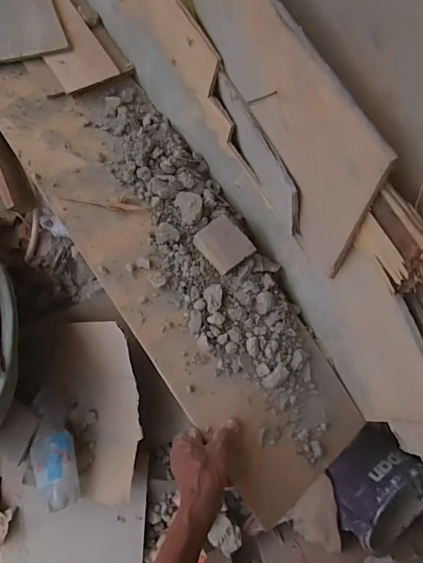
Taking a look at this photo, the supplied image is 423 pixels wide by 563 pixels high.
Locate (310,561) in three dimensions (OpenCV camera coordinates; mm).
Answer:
(181, 515, 740)

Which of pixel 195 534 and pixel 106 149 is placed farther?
pixel 106 149

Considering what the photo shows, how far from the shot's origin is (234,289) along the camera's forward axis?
63.5 centimetres

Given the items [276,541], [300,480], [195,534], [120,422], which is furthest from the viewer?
[276,541]

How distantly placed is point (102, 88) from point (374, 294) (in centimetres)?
56.1

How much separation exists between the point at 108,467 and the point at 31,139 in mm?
542

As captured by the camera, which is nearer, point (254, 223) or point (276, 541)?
point (254, 223)

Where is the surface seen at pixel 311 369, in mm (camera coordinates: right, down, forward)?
(158, 139, 646)

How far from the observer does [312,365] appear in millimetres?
649

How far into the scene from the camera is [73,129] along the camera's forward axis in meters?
0.677

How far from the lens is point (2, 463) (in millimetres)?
713

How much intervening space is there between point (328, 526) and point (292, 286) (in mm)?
444

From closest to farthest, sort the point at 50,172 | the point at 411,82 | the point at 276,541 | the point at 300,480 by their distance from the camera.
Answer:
the point at 411,82
the point at 300,480
the point at 50,172
the point at 276,541

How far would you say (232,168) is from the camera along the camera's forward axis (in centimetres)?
64.8

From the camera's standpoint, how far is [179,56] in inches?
24.08

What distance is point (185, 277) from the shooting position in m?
0.625

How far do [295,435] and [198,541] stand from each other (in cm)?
21.4

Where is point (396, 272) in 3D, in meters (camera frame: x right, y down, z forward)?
(0.170, -0.008, 0.383)

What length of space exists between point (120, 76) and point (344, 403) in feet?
2.189

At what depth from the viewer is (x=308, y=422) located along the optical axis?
60.4cm

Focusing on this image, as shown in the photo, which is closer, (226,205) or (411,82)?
(411,82)

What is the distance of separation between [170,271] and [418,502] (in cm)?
65.1

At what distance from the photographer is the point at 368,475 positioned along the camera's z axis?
69.9cm
